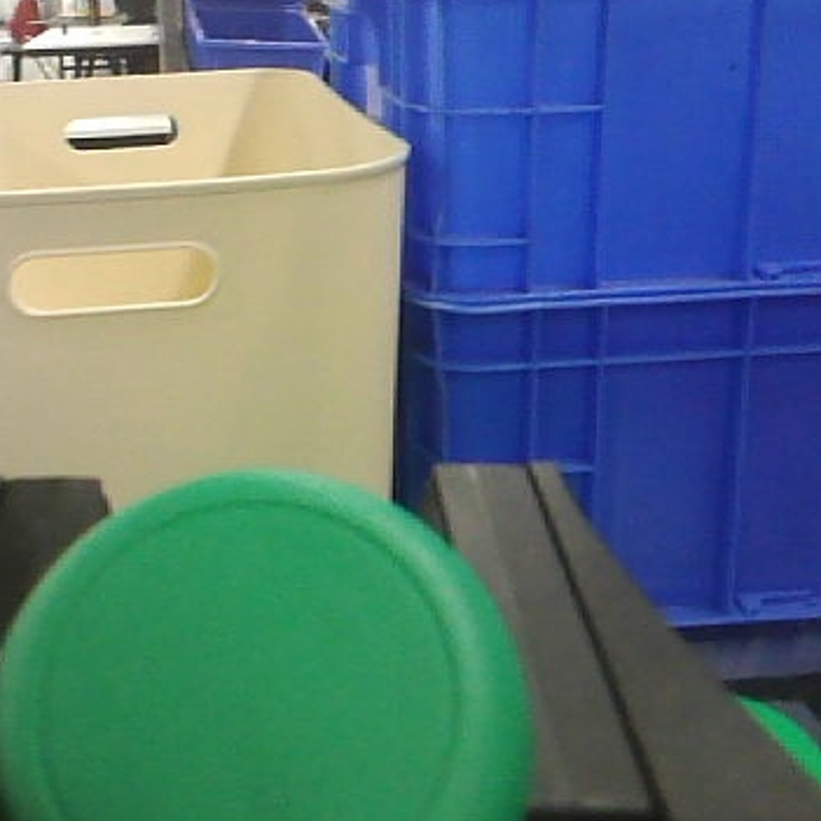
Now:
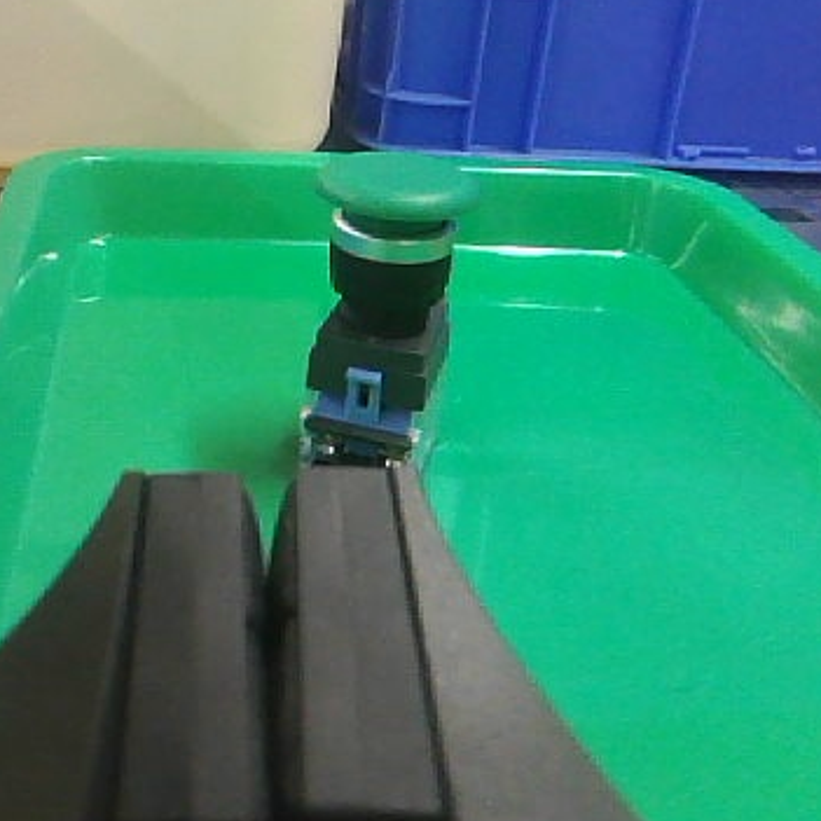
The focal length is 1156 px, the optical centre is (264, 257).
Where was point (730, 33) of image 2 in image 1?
[775, 490]
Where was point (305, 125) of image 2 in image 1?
hidden
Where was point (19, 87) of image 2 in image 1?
hidden
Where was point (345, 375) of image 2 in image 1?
out of view
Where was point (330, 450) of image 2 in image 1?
out of view
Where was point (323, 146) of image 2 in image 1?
hidden
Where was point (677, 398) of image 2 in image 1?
out of view
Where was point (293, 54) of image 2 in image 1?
hidden
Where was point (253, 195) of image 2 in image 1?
hidden
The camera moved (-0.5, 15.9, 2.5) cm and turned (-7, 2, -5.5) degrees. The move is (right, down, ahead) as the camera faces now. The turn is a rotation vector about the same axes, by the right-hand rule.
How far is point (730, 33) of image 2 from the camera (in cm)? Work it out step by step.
Match in image 1: (775, 490)
Lens distortion: small
With the camera's turn undone = (775, 490) rotated by (7, -2, 5.5) degrees = (701, 388)
Disparity in y = 388 - 33 = 355 px
Pixels from centre = 388 - 257 = 131 px
Depth = (focal length * move down - pixels from centre * move ahead) / disparity = (1156 * 15.9 - 131 * 2.5) / 355 = (18380.4 - 327.5) / 355 = 18052.9 / 355 = 50.9 cm
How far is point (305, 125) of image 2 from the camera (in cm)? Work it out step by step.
Match in image 1: hidden, so can't triangulate
Depth: about 50.0 cm
